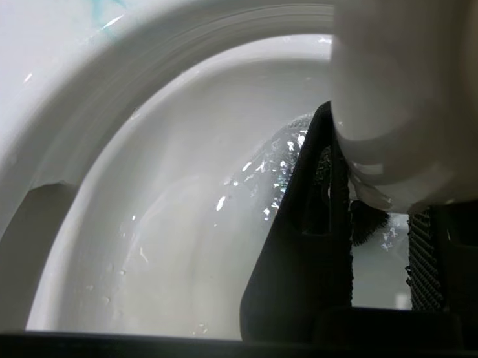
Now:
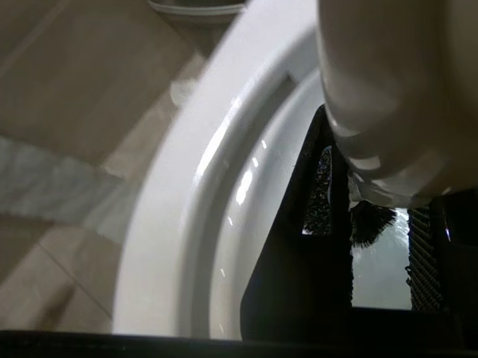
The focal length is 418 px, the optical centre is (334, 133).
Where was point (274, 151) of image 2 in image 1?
[70, 295]
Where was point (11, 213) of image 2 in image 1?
out of view
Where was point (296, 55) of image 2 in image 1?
[26, 171]
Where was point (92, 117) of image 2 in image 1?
out of view
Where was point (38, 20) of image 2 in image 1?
out of view
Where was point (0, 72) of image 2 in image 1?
out of view
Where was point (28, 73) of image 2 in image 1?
out of view
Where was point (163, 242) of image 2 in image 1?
out of view
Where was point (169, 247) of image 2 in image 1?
out of view
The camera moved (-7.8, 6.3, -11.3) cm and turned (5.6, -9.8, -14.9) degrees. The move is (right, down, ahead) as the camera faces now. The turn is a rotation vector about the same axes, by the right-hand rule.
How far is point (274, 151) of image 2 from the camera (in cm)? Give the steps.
Same point in image 1: (70, 295)
Lens distortion: small
With the camera's turn undone = (70, 295) rotated by (-5.6, 9.8, 14.9) degrees = (119, 264)
Disparity in x = 119 - 274 = -155 px
Pixels from centre = 119 - 334 = -215 px
Depth = (focal length * move right - pixels from centre * move ahead) / disparity = (418 * (-7.8) - (-215) * (-11.3)) / (-155) = (-3260.4 - 2429.5) / (-155) = -5689.9 / (-155) = 36.7 cm
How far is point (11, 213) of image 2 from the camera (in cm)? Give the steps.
Same point in image 1: out of view, so can't triangulate
Depth ≈ 49.3 cm
